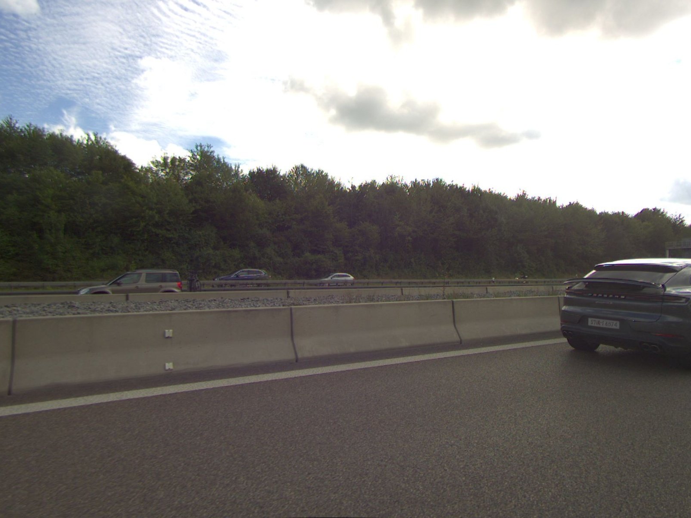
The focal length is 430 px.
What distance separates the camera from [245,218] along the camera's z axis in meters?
53.4

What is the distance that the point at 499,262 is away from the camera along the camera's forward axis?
245 ft

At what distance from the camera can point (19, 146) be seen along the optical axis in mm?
45712

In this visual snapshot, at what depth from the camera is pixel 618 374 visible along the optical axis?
5144mm

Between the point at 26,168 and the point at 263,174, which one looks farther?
the point at 263,174

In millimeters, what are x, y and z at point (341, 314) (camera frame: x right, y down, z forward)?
(-65, 888, 7145)

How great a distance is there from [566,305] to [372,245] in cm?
5736

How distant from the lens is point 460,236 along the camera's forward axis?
236 ft

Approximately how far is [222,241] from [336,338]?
48903 mm

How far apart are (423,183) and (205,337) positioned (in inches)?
2935

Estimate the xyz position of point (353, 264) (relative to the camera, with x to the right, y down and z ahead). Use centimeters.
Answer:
(108, 71, 5870)

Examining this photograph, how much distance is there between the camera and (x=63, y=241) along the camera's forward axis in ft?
134

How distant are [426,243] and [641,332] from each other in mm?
63108

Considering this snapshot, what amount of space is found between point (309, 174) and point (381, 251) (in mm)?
17327

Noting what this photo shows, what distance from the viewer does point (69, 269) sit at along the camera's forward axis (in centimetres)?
3999

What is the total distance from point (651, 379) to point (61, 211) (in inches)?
1940

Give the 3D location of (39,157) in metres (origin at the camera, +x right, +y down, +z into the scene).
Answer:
(-33.74, -10.77, 45.99)

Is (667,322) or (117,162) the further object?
(117,162)

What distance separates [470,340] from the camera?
8.28 m

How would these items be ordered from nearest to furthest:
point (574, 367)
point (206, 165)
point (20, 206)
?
point (574, 367) → point (20, 206) → point (206, 165)

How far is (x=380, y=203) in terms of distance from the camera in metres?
65.3

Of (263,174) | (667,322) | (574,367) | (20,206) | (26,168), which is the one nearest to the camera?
(574,367)
